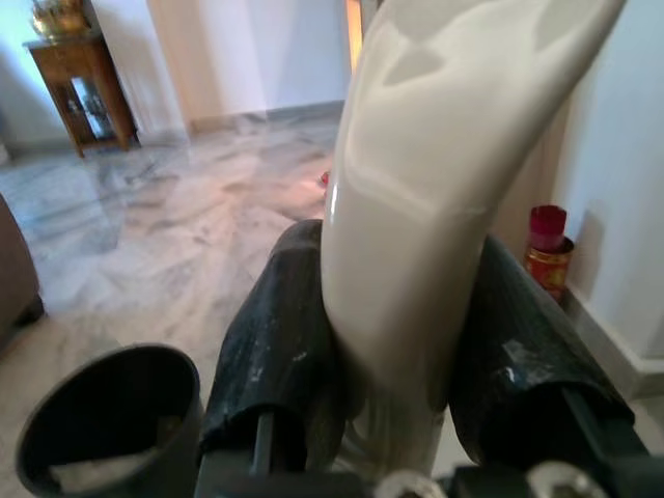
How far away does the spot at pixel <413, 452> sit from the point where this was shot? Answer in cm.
7.4 cm

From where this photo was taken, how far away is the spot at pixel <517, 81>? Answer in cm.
7.1 cm

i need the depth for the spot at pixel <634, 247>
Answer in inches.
33.4 in

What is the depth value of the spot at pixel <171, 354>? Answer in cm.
82.1 cm

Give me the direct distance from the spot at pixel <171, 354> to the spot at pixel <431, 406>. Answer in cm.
84.4 cm

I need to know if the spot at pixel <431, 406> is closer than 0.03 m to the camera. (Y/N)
N

